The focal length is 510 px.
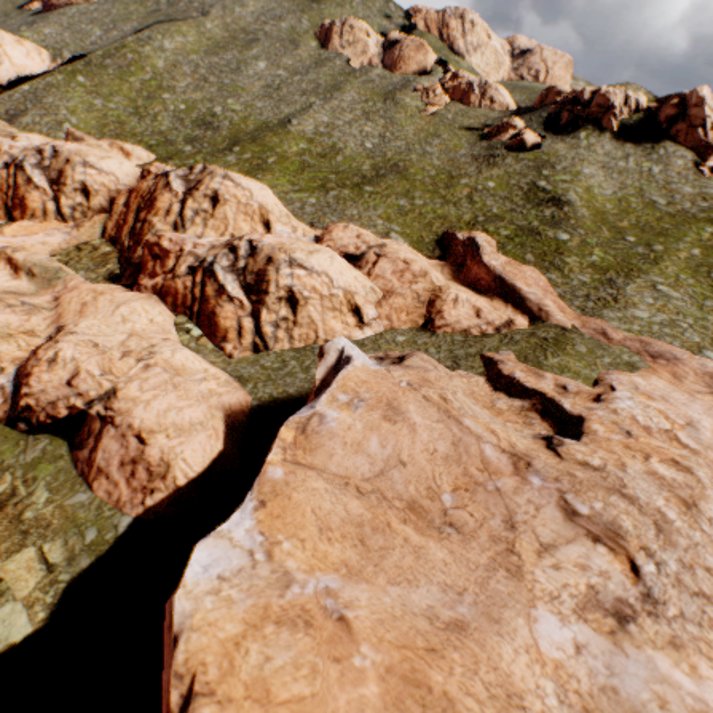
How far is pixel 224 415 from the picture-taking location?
3024 cm

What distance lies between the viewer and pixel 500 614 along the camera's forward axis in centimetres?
1438

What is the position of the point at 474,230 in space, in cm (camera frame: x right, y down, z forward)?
(1235, -1310, 5173)

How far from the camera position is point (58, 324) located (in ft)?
117

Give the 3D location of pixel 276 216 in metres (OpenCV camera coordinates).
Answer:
(-7.44, -13.44, 48.91)

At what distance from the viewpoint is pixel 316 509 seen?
1762cm

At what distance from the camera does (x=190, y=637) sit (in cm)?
1285

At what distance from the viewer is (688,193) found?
55.0 m

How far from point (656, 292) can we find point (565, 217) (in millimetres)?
14764

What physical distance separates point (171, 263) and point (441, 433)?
27896mm

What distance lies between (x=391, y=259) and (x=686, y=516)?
3012 centimetres

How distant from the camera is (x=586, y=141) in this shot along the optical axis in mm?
63631

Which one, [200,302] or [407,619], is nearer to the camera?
[407,619]

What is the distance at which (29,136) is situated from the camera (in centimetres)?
6507

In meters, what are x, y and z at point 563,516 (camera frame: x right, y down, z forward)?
(7.43, 5.66, 17.87)

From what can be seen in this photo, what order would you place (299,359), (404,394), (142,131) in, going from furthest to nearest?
(142,131) → (299,359) → (404,394)

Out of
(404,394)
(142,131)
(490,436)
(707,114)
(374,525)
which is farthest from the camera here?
(142,131)

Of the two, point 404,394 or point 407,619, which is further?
point 404,394

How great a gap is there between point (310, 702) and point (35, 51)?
101320 millimetres

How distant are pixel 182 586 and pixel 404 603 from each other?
608 centimetres

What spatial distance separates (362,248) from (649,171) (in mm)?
40741

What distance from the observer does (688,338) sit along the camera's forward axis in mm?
35394

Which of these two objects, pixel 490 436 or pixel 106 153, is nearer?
pixel 490 436
